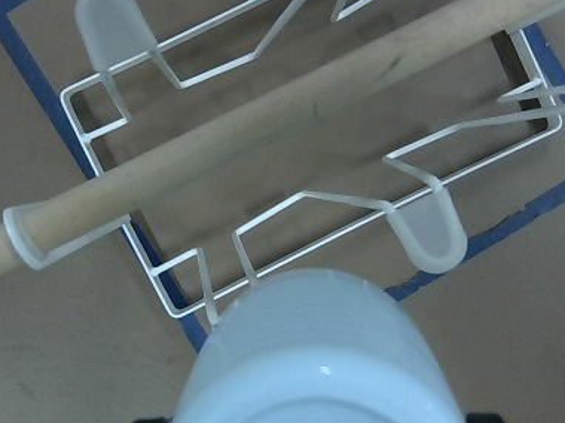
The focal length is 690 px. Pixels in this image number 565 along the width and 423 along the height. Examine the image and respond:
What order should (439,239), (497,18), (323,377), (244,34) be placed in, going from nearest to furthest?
1. (323,377)
2. (497,18)
3. (439,239)
4. (244,34)

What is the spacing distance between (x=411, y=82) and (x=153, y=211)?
0.153m

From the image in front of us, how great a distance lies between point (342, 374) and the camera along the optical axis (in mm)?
127

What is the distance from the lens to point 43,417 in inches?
14.61

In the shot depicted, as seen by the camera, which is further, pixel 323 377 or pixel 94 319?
pixel 94 319

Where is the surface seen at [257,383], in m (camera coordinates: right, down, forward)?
(-0.005, 0.032, 0.127)

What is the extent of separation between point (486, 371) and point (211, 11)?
244 millimetres

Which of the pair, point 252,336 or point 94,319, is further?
point 94,319

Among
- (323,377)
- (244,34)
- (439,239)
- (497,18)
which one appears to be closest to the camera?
(323,377)

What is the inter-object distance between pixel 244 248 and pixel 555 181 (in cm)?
17.1

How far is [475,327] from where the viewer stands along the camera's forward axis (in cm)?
37.9

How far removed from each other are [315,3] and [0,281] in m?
0.223

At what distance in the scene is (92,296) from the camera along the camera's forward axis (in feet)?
1.206

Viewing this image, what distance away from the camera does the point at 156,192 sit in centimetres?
19.4

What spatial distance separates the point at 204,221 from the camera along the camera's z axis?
366mm

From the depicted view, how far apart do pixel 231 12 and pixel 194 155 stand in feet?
0.617

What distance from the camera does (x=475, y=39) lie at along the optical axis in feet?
0.641

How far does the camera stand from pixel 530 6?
193mm

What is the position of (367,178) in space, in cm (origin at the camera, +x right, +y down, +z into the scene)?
(4.5, -1.7, 37.0)

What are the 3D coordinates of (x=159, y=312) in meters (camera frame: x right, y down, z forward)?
(-0.066, 0.054, 0.370)

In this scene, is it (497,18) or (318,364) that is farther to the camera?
(497,18)

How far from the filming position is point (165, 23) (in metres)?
0.359

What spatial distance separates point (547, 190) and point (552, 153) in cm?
2.0
